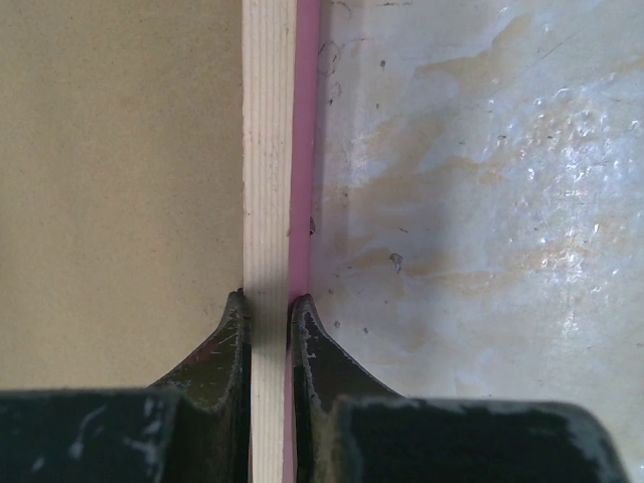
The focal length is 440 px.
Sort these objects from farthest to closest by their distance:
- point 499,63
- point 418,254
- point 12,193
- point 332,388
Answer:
point 12,193 > point 418,254 > point 499,63 > point 332,388

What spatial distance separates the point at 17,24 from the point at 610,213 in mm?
208

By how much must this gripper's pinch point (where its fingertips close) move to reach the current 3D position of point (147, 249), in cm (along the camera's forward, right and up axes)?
(2.0, -5.4, 1.8)

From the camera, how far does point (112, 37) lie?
14.5cm

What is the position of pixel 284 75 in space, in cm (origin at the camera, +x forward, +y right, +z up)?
(11.6, -1.0, 4.4)

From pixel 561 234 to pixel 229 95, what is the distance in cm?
10.7

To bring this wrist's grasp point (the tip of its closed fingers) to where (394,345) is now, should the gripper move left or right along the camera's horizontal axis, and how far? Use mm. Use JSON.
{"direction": "right", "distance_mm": 40}

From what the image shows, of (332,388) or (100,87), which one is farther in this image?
(100,87)

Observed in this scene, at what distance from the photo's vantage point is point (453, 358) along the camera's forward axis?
0.145 meters

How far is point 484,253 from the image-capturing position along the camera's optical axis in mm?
132

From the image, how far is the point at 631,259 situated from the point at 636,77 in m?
0.046

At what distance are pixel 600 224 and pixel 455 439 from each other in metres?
0.111

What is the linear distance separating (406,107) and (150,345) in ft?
0.463

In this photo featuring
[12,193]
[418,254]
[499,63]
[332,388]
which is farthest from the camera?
[12,193]

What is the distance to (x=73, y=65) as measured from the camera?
0.153m

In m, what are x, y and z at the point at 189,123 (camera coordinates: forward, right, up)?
(0.147, -0.046, 0.041)

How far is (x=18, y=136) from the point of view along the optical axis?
171 millimetres

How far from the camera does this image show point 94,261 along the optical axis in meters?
0.179

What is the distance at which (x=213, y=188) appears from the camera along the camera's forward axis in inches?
5.95

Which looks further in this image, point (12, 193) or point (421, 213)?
point (12, 193)

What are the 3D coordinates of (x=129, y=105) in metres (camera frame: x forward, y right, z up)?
(0.151, -0.069, 0.049)

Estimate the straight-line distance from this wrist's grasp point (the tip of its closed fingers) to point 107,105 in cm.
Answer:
9.6

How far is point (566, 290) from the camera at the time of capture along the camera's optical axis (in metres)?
0.128

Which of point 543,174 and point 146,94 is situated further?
point 146,94

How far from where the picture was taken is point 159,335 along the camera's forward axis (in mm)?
180

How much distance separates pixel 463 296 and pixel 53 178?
6.46 inches

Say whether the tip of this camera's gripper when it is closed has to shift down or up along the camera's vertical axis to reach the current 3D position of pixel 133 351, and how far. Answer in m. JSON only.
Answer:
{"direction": "down", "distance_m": 0.028}
